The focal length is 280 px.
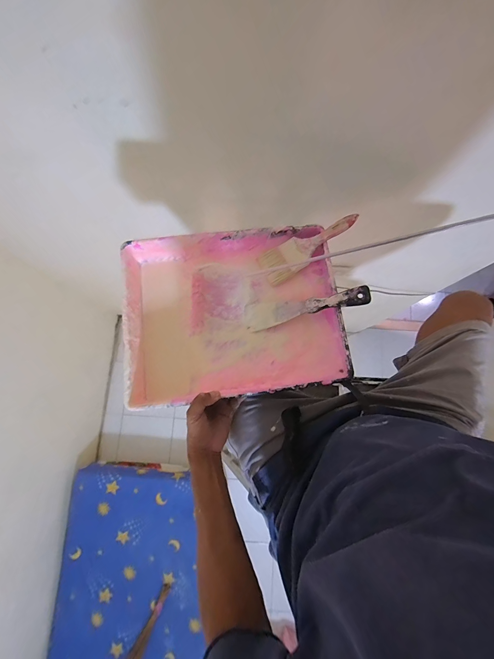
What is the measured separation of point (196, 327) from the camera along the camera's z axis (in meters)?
0.483

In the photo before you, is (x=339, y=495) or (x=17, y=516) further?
(x=17, y=516)

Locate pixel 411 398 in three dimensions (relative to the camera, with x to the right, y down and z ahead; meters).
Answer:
(0.278, 0.117, 0.479)

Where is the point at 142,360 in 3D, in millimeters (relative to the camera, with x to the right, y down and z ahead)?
(-189, 55, 513)

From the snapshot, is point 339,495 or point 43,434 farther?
point 43,434

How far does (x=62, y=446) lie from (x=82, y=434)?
177 millimetres

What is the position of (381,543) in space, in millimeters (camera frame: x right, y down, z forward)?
(107, 171, 226)

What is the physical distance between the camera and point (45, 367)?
179.5 cm

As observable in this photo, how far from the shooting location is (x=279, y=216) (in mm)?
950

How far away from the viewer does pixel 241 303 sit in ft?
1.667

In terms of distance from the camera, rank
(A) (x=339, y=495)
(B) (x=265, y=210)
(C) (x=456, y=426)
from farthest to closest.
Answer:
(B) (x=265, y=210), (C) (x=456, y=426), (A) (x=339, y=495)

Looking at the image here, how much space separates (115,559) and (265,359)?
2145mm

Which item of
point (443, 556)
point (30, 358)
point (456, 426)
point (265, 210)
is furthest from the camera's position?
point (30, 358)

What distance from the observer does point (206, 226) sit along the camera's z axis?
0.945 m

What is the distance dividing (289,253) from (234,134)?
48.8 cm

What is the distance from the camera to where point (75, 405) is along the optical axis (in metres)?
1.992

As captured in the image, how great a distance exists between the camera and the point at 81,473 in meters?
2.016

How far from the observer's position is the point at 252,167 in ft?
2.749

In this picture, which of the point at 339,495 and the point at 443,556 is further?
the point at 339,495

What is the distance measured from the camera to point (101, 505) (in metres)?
1.864

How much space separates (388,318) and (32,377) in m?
2.665

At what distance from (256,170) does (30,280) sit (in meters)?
1.539

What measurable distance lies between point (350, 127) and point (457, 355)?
0.574 meters
